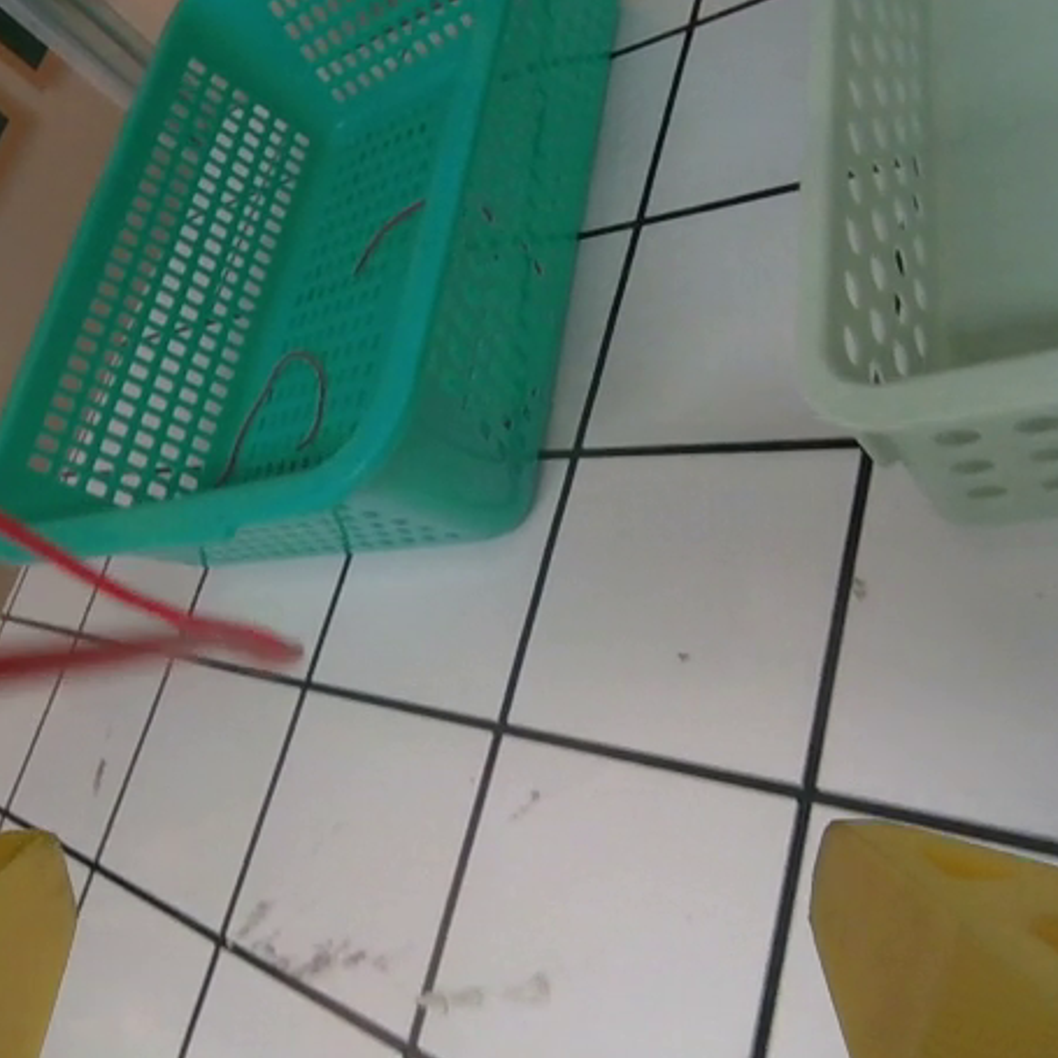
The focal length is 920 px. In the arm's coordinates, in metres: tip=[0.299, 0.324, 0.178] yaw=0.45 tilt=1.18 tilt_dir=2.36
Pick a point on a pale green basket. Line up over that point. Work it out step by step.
Pale green basket: pixel (987, 177)
Where the gripper would land: (921, 1021)
Offset right in the picture ≈ 0.085 m
Offset up in the picture ≈ 0.208 m
Picture right, in the arm's axes = (cos(yaw), sin(yaw)) = (cos(0.45), sin(0.45)) = (0.900, 0.435)
Picture up, in the arm's axes = (-sin(yaw), cos(yaw)) = (-0.435, 0.900)
Move = offset right × picture right + offset up × picture up = 0.085 × (0.900, 0.435) + 0.208 × (-0.435, 0.900) = (-0.014, 0.224) m
Target = tip + move = (0.299, 0.324) + (-0.014, 0.224) = (0.285, 0.548) m
Distance to move = √((-0.014)² + 0.224²) = 0.224 m
Lined up before the move (within 0.02 m)? 0.224 ≥ 0.02, so no
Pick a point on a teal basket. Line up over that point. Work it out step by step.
Teal basket: pixel (294, 352)
Where the gripper would land: (921, 1021)
Offset right in the picture ≈ -0.201 m
Offset up in the picture ≈ 0.319 m
Picture right, in the arm's axes = (cos(yaw), sin(yaw)) = (cos(0.45), sin(0.45)) = (0.900, 0.435)
Picture up, in the arm's axes = (-sin(yaw), cos(yaw)) = (-0.435, 0.900)
Move = offset right × picture right + offset up × picture up = -0.201 × (0.900, 0.435) + 0.319 × (-0.435, 0.900) = (-0.320, 0.200) m
Target = tip + move = (0.299, 0.324) + (-0.320, 0.200) = (-0.021, 0.524) m
Distance to move = √((-0.320)² + 0.200²) = 0.377 m
Lined up before the move (within 0.02 m)? 0.377 ≥ 0.02, so no
